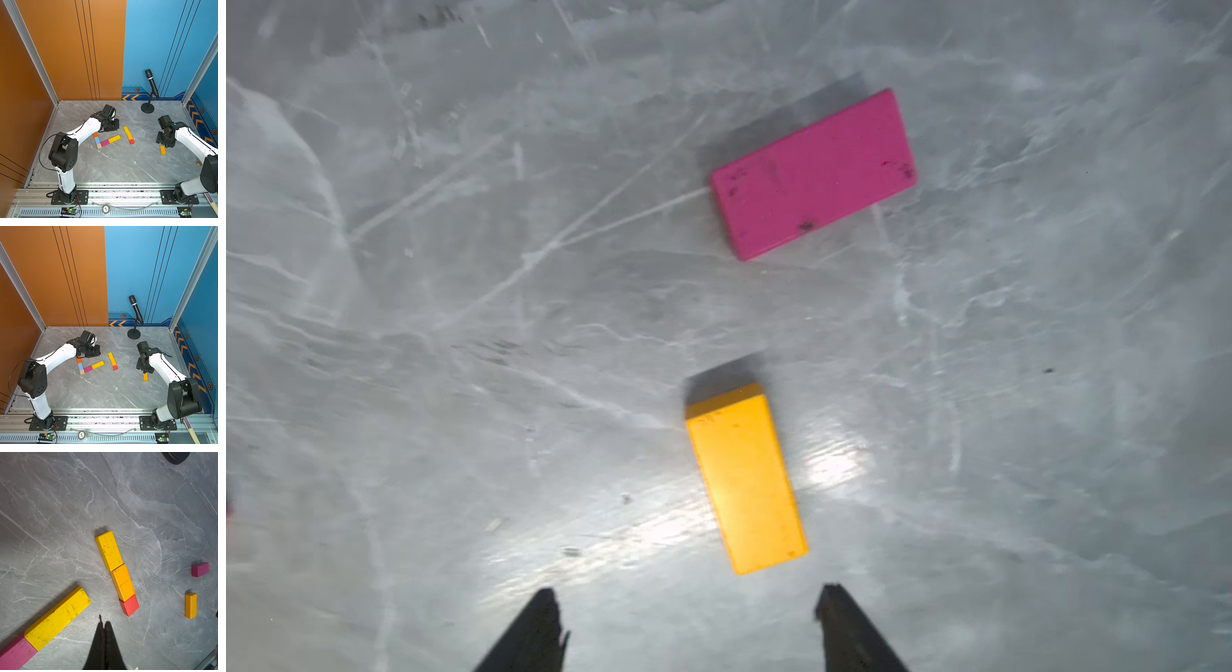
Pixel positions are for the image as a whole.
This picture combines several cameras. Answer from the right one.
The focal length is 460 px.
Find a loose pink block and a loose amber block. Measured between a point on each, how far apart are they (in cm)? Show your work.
Loose pink block: at (815, 173), depth ≈ 14.4 cm
Loose amber block: at (745, 482), depth ≈ 16.3 cm
Gap across the image ≈ 9.7 cm
Depth gap = 16.3 − 14.4 = 1.9 cm
Straight-line distance = √(gap across the image² + depth gap²) = √(9.7² + 1.9²) = 9.9 cm
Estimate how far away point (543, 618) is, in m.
0.085
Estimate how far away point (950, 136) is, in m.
0.156
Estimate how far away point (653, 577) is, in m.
0.185
